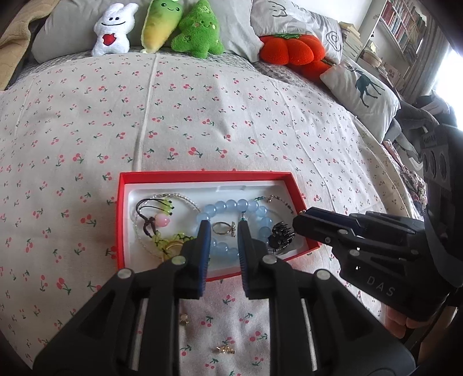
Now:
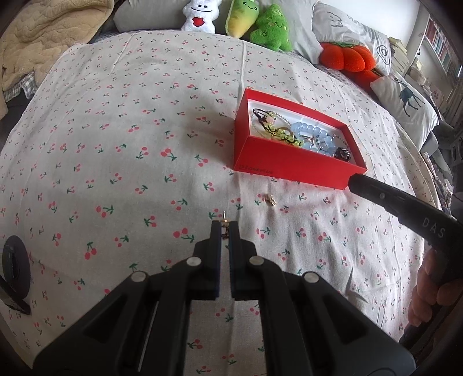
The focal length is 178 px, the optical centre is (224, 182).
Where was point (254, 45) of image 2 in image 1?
[170, 59]
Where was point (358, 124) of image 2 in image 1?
[310, 137]
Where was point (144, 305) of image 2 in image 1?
on the gripper
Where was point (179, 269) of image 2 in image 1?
on the gripper
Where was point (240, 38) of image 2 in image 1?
[159, 49]
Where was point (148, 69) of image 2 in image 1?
[40, 133]
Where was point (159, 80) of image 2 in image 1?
[46, 154]
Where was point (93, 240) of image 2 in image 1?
out of view
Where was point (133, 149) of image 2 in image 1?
[35, 277]
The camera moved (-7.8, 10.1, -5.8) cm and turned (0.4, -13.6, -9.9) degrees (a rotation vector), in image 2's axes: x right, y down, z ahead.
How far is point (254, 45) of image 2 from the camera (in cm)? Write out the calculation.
Same point in image 1: (170, 59)
Lens distortion: too large to triangulate
Estimated depth ≈ 36.9 cm
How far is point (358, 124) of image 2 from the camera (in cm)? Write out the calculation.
Same point in image 1: (310, 137)
Lens distortion: too large to triangulate
Estimated depth ≈ 36.4 cm
